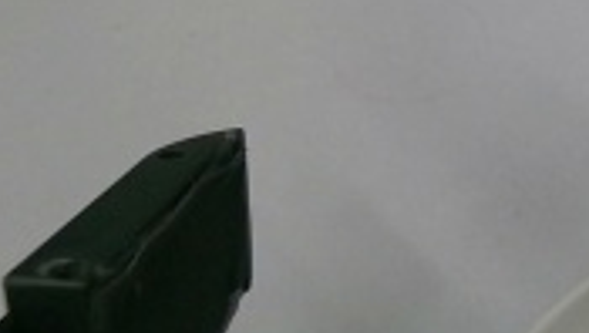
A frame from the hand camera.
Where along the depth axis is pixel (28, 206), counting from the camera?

About 18.0 centimeters.

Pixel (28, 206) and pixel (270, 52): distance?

About 6.5 centimeters.

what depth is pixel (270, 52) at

About 19.3 centimeters.

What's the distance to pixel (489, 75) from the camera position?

About 17.0 centimeters.

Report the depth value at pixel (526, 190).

About 14.8 centimeters.

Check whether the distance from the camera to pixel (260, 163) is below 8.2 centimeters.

Nope.

